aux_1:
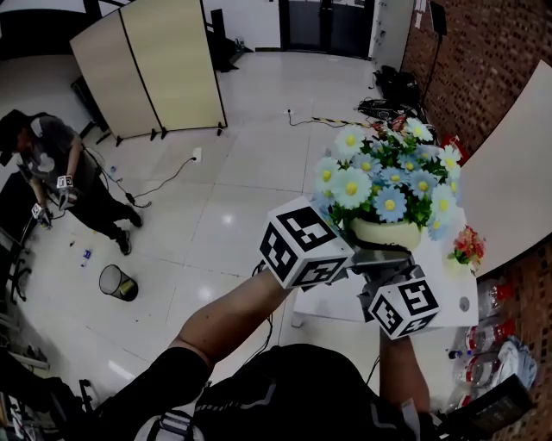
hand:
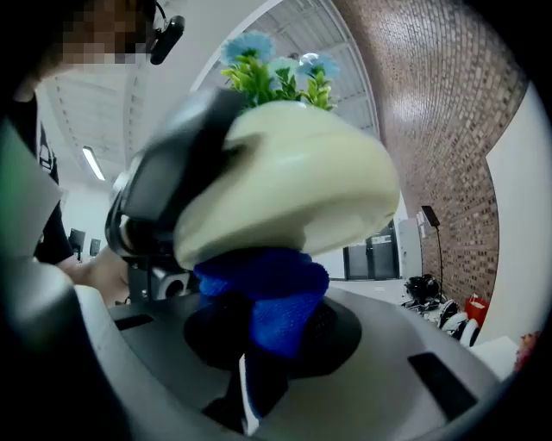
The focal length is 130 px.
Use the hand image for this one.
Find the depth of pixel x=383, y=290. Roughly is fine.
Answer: approx. 2.5 m
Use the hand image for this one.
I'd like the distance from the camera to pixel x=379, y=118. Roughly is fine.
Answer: approx. 3.0 m
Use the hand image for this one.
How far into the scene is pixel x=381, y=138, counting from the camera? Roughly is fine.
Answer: approx. 3.7 m
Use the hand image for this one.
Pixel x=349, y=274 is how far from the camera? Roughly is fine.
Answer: approx. 4.2 m
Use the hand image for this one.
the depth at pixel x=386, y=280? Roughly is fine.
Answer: approx. 3.3 m
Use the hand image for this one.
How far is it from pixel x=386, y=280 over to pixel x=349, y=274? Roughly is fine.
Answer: approx. 1.3 m
